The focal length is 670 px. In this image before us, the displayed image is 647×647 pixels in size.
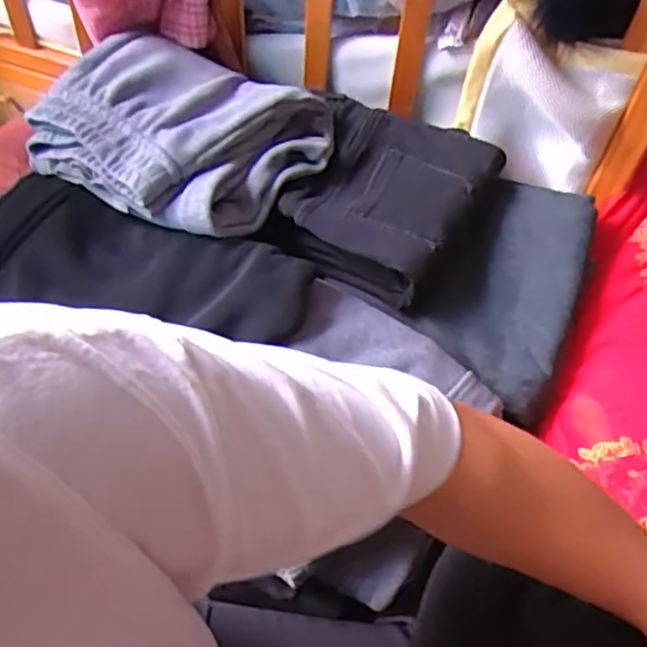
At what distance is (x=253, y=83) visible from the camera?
2.331 feet

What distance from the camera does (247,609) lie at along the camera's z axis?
1.854 ft

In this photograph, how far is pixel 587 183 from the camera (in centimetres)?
73.5

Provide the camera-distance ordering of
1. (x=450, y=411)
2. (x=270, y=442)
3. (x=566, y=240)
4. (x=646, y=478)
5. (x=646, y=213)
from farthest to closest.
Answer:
1. (x=646, y=213)
2. (x=566, y=240)
3. (x=646, y=478)
4. (x=450, y=411)
5. (x=270, y=442)

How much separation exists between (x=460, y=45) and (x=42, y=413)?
2.032 feet

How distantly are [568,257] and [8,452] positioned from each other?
599 mm

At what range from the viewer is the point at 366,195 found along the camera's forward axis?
0.673m

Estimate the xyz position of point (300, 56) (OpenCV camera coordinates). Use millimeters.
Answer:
(-26, -306, 774)

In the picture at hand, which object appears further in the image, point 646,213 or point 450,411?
point 646,213

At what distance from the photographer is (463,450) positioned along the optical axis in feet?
1.148

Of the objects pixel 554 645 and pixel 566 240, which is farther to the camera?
pixel 566 240

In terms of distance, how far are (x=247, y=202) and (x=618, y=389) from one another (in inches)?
15.90

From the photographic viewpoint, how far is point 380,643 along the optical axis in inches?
20.49

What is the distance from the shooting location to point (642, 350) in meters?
0.672

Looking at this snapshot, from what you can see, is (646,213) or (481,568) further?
(646,213)

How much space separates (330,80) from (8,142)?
0.368 metres

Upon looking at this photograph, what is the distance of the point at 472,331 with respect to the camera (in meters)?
0.668

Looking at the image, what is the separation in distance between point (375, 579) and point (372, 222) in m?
0.325

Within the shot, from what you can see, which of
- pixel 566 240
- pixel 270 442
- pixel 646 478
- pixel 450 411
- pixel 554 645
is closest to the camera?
pixel 270 442

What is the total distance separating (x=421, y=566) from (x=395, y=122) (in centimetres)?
45.3

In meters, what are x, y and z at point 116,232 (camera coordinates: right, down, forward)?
(-0.201, -0.088, 0.654)

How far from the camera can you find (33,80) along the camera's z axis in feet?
3.014

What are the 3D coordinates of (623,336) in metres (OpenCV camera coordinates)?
(0.303, 0.013, 0.680)
